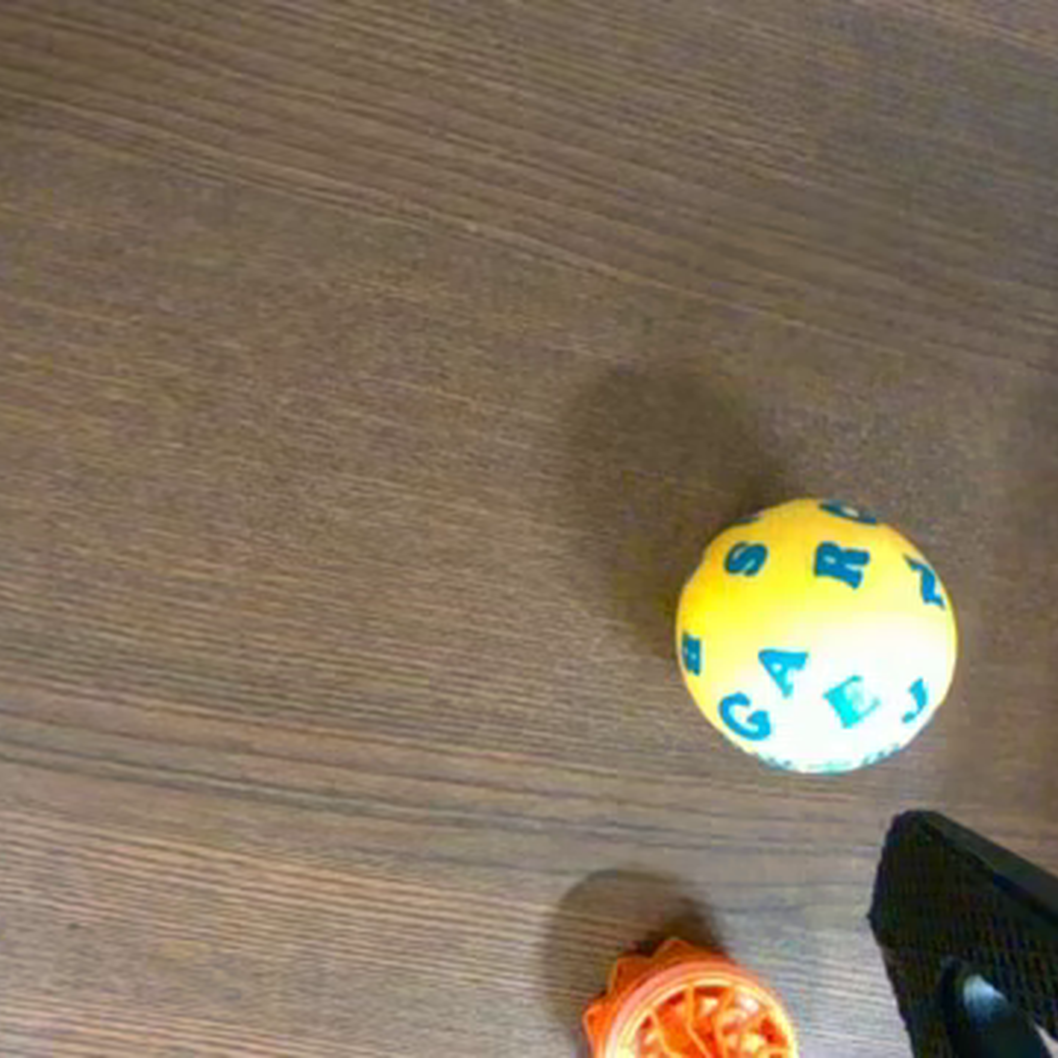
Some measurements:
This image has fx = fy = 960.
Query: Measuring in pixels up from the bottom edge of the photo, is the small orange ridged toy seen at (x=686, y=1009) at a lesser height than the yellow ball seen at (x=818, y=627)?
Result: Yes
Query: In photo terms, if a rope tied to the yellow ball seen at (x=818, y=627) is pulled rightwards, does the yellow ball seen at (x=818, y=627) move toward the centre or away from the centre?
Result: Away from the centre
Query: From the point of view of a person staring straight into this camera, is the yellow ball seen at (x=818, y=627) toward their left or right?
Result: Left
